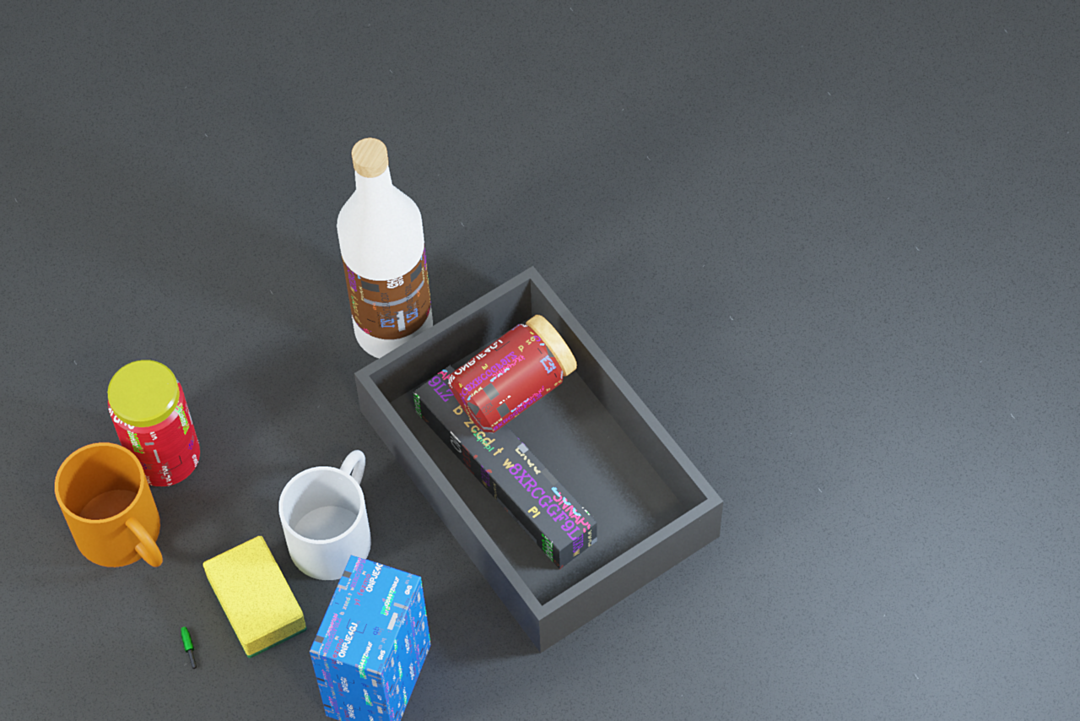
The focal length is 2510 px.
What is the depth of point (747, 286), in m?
2.433
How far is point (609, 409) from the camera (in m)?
2.357
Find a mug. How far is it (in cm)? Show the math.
Location: (109, 506)
Edge pixels: (86, 445), (128, 564)
Size in pixels = √((128 − 86)² + (564 − 445)²) = 126 px
Physical size ≈ 11.8 cm
Distance from the camera = focal length × physical size ÷ size in pixels = 2510 × 11.8 ÷ 126 = 235.1 cm
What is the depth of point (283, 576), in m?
2.257
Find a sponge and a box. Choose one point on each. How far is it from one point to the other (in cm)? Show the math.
Sponge: at (255, 597), depth ≈ 224.5 cm
Box: at (509, 474), depth ≈ 229.0 cm
Offset across the image ≈ 25.1 cm
Depth offset = 229.0 − 224.5 = 4.5 cm
Total distance = √(offset across the image² + depth offset²) = √(25.1² + 4.5²) = 25.5 cm
